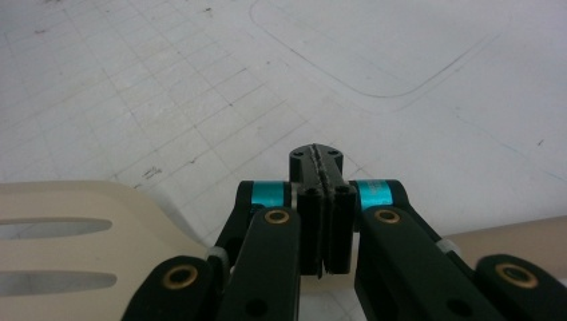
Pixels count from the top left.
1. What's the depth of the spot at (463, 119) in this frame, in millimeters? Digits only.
146
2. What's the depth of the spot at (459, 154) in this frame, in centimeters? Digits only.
13.5
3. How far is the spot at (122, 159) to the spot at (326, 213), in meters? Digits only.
0.125
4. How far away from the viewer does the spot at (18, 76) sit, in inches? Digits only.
7.9
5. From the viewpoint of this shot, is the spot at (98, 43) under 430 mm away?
yes
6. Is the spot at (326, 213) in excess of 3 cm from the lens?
yes
